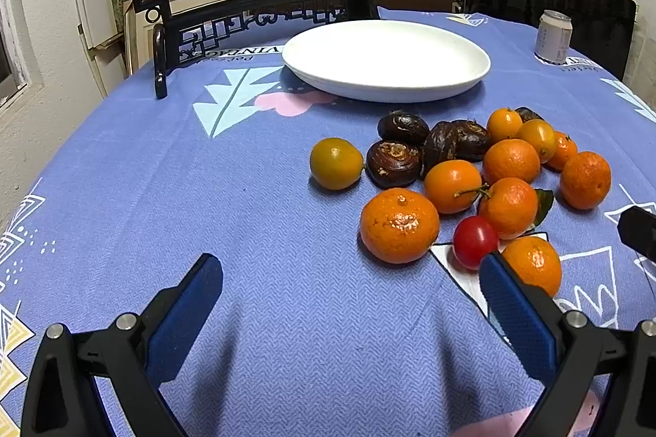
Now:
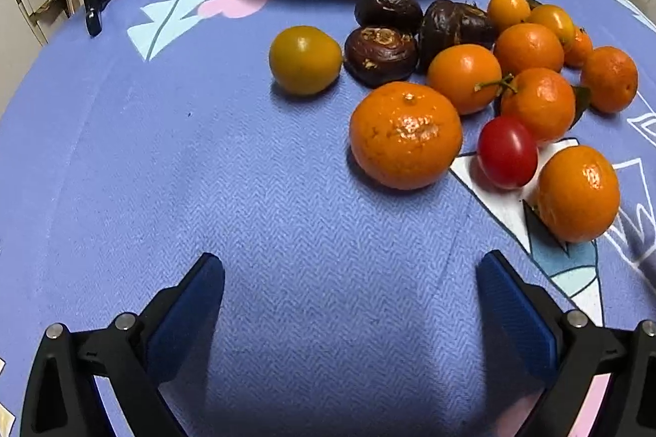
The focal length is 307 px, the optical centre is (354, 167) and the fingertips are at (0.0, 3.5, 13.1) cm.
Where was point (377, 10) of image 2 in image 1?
[393, 129]
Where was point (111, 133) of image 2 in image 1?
[177, 190]
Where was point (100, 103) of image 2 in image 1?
[168, 163]
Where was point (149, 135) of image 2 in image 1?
[210, 199]
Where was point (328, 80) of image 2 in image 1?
[351, 181]
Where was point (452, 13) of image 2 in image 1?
[448, 134]
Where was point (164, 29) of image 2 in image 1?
[225, 112]
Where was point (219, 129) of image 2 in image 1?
[266, 205]
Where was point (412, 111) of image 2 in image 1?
[402, 210]
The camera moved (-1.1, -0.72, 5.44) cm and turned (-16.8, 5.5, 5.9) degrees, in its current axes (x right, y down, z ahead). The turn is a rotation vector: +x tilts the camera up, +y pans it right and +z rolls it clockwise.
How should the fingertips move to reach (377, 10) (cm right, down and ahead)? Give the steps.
Same point in image 1: (393, 129)
Lens distortion: noticeable, but triangulation still works here
Corrected for the turn = (393, 129) rotated by (16.8, -5.5, -5.9) degrees = (356, 29)
Disparity in x = 356 − 377 = -21 px
Pixels from centre = 356 − 354 = 2 px
Depth = (focal length × move right − pixels from centre × move ahead) ÷ disparity = (307 × (-1.1) − 2 × 5.44) ÷ (-21) = (-337.7 − 10.88) ÷ (-21) = -348.58 ÷ (-21) = 16.6 cm
Right of the camera ≈ 1.4 cm
Down from the camera ≈ -9.4 cm
Offset = (right, down, depth) − fingertips = (1.4, -9.4, 16.6) − (0.0, 3.5, 13.1) = (1.4, -12.9, 3.5) cm
If I closed now, would that point be between the fingertips? no
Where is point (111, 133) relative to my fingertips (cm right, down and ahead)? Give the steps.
Same point in image 1: (177, 190)
Lens distortion: too large to triangulate
Depth ≈ 14.7 cm
Right of the camera ≈ -15.2 cm
Down from the camera ≈ -2.2 cm
Offset = (right, down, depth) − fingertips = (-15.2, -2.2, 14.7) − (0.0, 3.5, 13.1) = (-15.2, -5.7, 1.6) cm
If I closed now, would that point be between the fingertips? no
